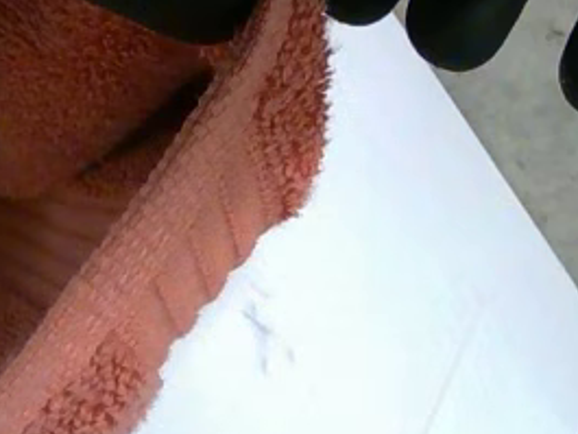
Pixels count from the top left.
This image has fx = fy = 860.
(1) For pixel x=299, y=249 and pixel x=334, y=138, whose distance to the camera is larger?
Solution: pixel x=334, y=138
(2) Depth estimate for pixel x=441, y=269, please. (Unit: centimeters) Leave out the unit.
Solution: 57.3
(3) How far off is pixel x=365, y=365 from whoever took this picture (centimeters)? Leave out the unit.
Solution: 46.0
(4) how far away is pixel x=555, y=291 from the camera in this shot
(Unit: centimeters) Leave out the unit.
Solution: 71.5
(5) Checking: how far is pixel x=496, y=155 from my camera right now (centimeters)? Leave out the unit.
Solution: 74.3
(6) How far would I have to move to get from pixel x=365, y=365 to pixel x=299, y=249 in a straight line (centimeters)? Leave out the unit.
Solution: 6.9
